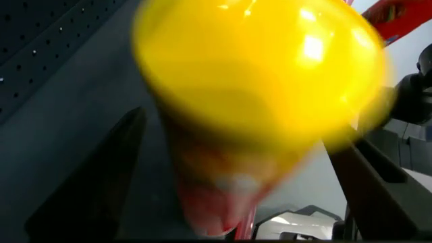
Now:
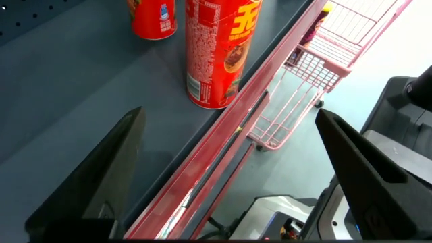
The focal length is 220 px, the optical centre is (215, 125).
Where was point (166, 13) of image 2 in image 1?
hidden
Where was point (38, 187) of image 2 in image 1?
out of view
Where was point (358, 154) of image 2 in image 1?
on the gripper
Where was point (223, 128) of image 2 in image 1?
out of view
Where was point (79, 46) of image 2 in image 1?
[19, 198]
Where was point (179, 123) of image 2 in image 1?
out of view
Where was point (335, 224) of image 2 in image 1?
out of view
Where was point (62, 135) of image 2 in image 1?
out of view
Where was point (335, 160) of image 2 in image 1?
on the gripper
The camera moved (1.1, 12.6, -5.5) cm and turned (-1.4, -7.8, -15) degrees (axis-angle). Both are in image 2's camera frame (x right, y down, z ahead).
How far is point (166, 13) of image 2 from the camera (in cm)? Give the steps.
Match in image 1: hidden, so can't triangulate
Depth ~ 28.4 cm
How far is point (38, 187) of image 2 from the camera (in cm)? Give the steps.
Match in image 1: out of view, so can't triangulate
Depth ~ 20.8 cm
